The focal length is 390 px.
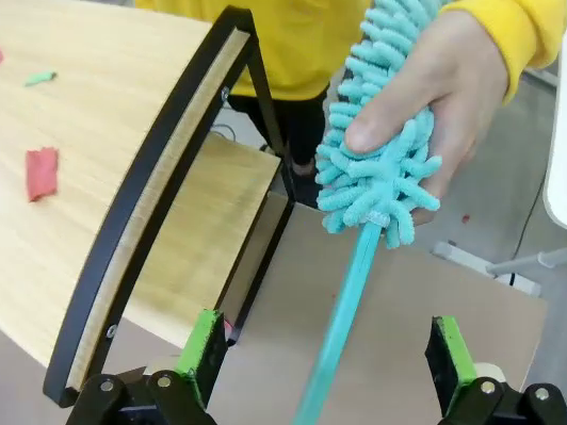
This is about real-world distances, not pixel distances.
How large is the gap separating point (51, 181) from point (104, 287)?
0.080m

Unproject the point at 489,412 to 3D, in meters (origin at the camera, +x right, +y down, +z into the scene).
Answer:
(0.052, 0.052, 0.081)

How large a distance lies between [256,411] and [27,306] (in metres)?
0.365

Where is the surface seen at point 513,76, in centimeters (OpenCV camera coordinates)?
(12.7, -7.6, 18.2)

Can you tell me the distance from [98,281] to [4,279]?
88 millimetres

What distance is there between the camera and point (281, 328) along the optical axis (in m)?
0.482

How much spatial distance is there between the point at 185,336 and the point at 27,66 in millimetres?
265

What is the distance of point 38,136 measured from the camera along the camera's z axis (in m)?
0.206

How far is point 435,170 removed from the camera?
0.175 m

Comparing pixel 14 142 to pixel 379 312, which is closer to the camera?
pixel 14 142

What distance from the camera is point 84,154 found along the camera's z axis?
196 mm

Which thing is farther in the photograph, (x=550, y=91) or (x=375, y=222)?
(x=550, y=91)

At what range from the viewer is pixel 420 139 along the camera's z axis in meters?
0.172

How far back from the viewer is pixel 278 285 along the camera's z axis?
496mm

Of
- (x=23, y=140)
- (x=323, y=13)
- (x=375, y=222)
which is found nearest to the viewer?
(x=375, y=222)

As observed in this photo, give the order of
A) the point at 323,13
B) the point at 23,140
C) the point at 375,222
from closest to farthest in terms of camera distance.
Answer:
the point at 375,222 < the point at 23,140 < the point at 323,13

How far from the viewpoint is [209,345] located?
13.0cm

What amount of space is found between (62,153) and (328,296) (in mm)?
365

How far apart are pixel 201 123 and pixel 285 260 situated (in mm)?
337

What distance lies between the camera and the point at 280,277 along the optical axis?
0.499 m

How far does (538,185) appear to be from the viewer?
111.4 centimetres

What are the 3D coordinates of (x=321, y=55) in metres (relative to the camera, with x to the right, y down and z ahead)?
(0.053, -0.225, 0.527)
